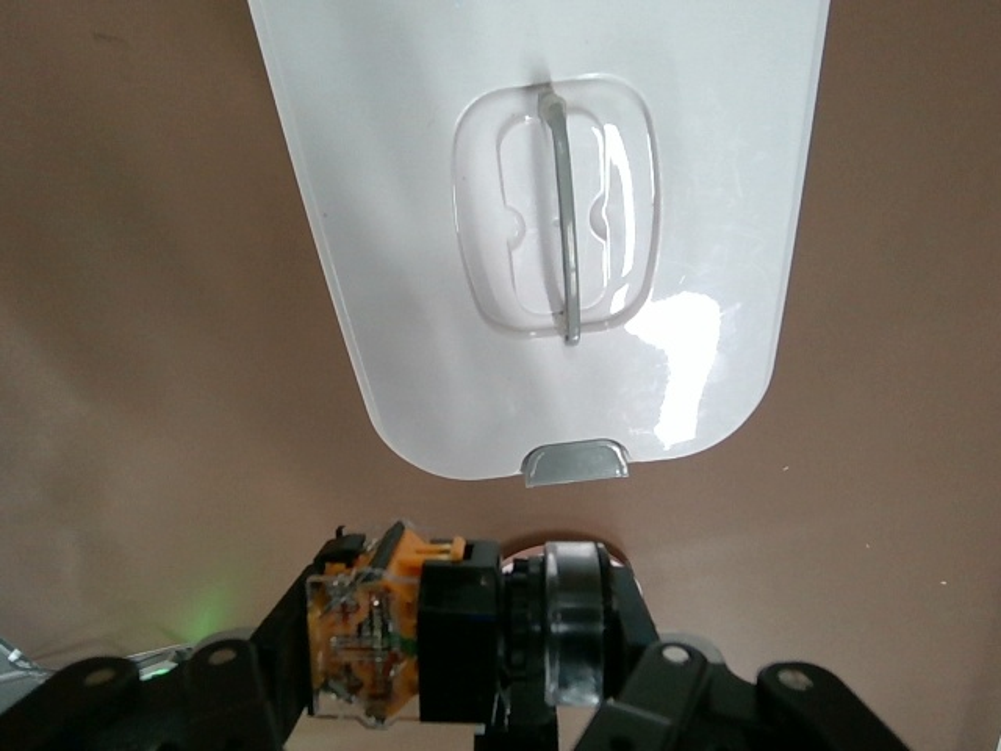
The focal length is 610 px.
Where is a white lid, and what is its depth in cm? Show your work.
Location: (546, 158)
Opposite edges: (315, 239), (793, 239)
Size in pixels = 793 - 315 = 478 px
True size ~ 23.6 cm
Distance from the camera = focal length * true size / size in pixels = 610 * 23.6 / 478 = 30.1 cm
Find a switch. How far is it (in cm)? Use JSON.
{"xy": [454, 634], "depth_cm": 12.1}
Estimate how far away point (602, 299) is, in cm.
31.5
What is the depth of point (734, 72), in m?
0.258
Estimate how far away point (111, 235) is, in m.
0.443
